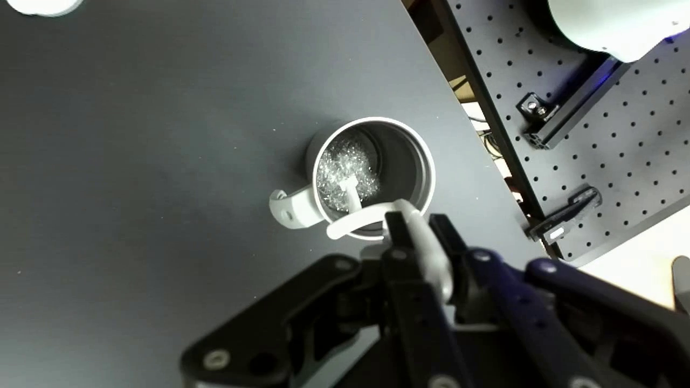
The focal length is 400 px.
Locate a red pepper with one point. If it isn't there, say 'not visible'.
not visible

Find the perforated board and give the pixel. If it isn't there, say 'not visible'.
(620, 156)

